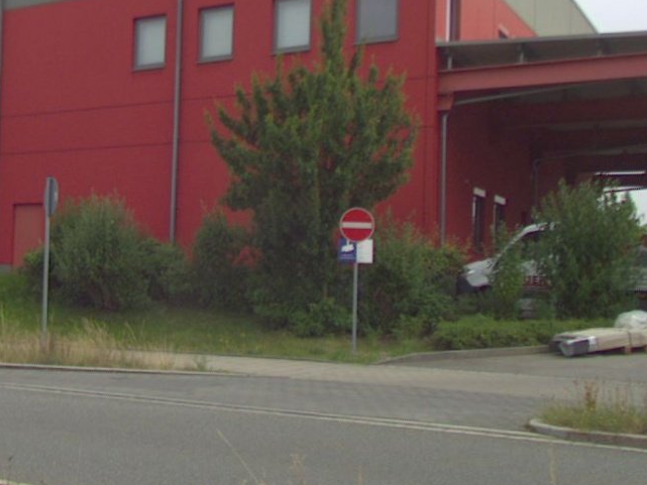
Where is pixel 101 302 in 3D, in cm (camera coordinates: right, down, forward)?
(-492, 131, 2214)

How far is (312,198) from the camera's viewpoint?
19762mm

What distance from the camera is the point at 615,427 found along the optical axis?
9467 mm

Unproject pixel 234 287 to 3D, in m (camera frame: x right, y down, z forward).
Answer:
(-1.97, 0.97, 22.36)

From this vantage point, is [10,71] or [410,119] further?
[10,71]

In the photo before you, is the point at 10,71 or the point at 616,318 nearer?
the point at 616,318

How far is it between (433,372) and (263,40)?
43.8 feet

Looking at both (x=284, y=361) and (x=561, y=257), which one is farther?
(x=561, y=257)

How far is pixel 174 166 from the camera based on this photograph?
27.8 metres

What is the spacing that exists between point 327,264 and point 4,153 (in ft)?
47.9

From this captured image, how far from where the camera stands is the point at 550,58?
86.5ft

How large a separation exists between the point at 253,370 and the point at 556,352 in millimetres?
6189

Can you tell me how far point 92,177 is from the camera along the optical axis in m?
29.0

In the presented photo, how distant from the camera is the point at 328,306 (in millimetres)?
20221

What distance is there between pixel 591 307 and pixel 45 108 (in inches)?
649

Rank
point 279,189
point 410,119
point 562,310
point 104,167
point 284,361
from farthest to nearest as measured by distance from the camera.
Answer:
point 104,167, point 562,310, point 410,119, point 279,189, point 284,361

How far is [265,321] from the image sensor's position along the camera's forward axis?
67.9 ft

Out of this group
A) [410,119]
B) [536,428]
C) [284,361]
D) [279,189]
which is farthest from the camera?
[410,119]

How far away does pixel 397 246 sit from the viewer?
69.5 ft

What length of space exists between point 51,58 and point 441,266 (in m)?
14.6

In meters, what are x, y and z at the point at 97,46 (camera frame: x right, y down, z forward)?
(-6.60, -5.66, 29.17)

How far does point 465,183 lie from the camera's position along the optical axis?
2767 cm

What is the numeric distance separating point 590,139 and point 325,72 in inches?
583
